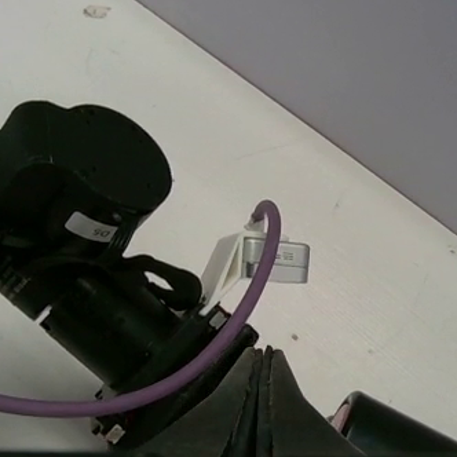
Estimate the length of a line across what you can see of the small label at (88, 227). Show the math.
True size ≈ 2.2 cm
Edge pixels: (67, 219), (113, 237)
Size in pixels = √((113 − 67)² + (237 − 219)²) = 49 px
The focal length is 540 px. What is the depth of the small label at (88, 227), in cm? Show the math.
Depth = focal length × true size / size in pixels = 540 × 2.2 / 49 = 24.2 cm
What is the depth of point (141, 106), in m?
0.593
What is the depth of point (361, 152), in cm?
60.1
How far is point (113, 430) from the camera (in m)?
0.276
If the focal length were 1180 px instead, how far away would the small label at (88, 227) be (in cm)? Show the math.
Depth = focal length × true size / size in pixels = 1180 × 2.2 / 49 = 53.0 cm
